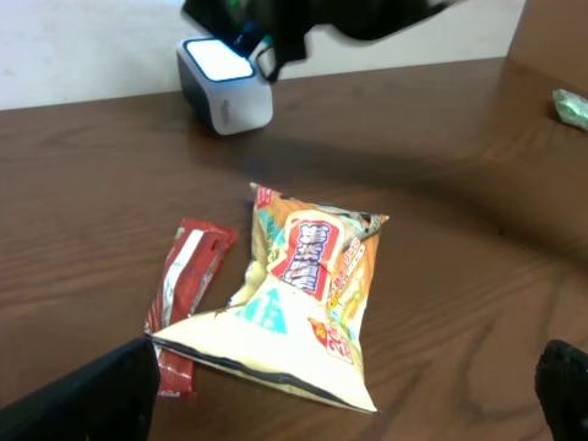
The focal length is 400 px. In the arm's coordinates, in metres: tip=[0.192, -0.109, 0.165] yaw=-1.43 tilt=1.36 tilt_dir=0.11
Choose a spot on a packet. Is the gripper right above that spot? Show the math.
Packet: pixel (203, 240)
Spot straight below the gripper: below the image
Offset right in the image ≈ -0.102 m
Offset up in the image ≈ 0.205 m
Image right, in the arm's axes = (cos(yaw), sin(yaw)) = (cos(-1.43), sin(-1.43)) = (0.140, -0.990)
Image up, in the arm's axes = (-sin(yaw), cos(yaw)) = (0.990, 0.140)
Move = offset right * image right + offset up * image up = -0.102 * (0.140, -0.990) + 0.205 * (0.990, 0.140) = (0.189, 0.130) m
New position = tip + move = (0.192, -0.109) + (0.189, 0.130) = (0.381, 0.021) m
Distance to move = sqrt(0.189^2 + 0.130^2) = 0.229 m
Lined up (within 0.02 m)? 0.229 >= 0.02, so no
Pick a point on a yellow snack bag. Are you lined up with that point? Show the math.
Yellow snack bag: pixel (281, 338)
Spot straight below the gripper: below the image
Offset right in the image ≈ -0.020 m
Offset up in the image ≈ 0.085 m
Image right, in the arm's axes = (cos(yaw), sin(yaw)) = (cos(-1.43), sin(-1.43)) = (0.140, -0.990)
Image up, in the arm's axes = (-sin(yaw), cos(yaw)) = (0.990, 0.140)
Move = offset right * image right + offset up * image up = -0.020 * (0.140, -0.990) + 0.085 * (0.990, 0.140) = (0.081, 0.032) m
New position = tip + move = (0.192, -0.109) + (0.081, 0.032) = (0.273, -0.077) m
Distance to move = sqrt(0.081^2 + 0.032^2) = 0.087 m
Lined up (within 0.02 m)? 0.087 >= 0.02, so no
